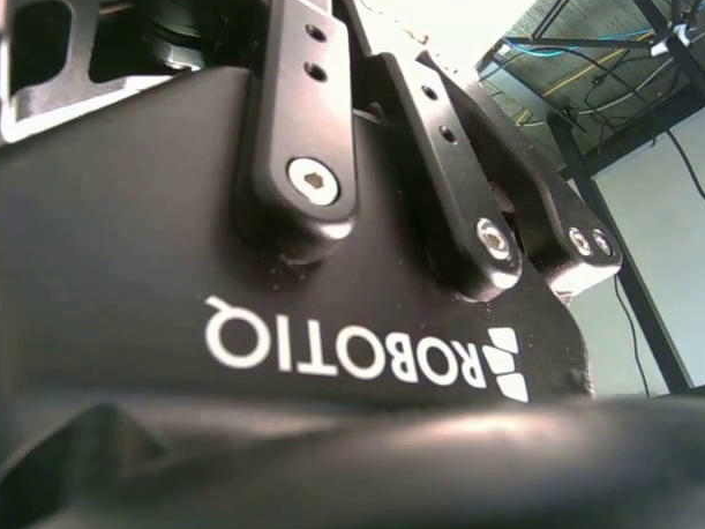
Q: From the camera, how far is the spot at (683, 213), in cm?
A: 121.9
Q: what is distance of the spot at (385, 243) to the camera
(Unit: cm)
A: 8.4
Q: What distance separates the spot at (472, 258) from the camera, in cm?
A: 8.2
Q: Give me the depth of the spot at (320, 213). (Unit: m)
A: 0.069
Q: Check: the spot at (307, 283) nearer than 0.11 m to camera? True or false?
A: True
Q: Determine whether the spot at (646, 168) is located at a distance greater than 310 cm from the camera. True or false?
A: False
